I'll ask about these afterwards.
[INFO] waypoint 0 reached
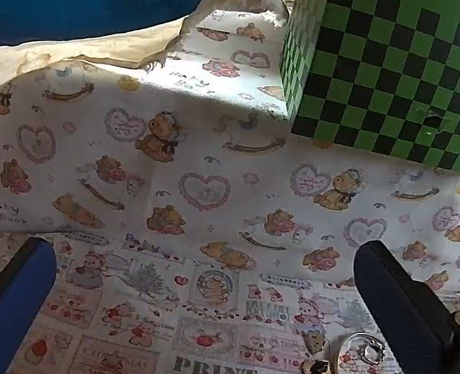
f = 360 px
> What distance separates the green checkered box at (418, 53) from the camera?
16.7 cm
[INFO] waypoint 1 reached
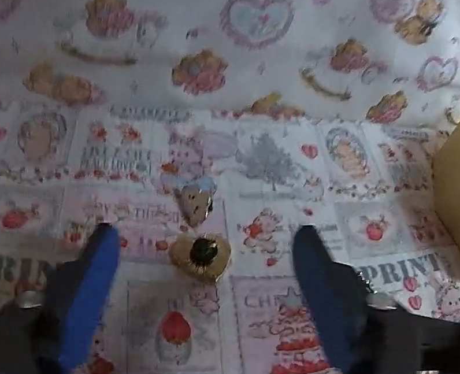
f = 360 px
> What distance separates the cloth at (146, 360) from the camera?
11.7 cm
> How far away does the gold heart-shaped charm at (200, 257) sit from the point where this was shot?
14.6 cm
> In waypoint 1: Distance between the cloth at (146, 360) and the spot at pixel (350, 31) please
18.1 cm
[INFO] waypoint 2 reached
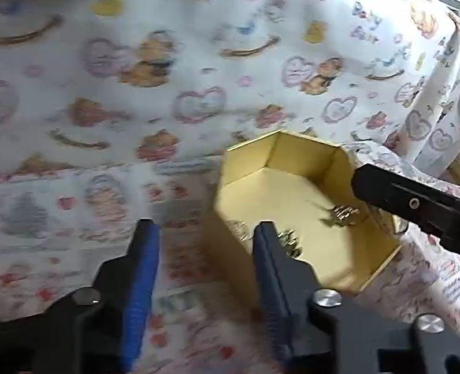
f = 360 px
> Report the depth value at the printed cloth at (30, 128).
19.0 cm
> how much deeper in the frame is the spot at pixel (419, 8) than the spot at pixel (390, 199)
7.4 cm
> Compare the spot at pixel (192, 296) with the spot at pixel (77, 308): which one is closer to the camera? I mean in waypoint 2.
the spot at pixel (77, 308)
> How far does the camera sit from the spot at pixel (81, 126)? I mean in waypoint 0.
23.0 cm
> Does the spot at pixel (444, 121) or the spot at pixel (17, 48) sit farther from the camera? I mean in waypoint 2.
the spot at pixel (444, 121)
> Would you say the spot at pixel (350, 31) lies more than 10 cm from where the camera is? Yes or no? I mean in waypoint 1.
yes
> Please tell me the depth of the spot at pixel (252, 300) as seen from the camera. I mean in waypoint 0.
26.8 cm
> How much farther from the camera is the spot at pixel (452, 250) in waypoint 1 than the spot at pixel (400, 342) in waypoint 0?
9.8 cm
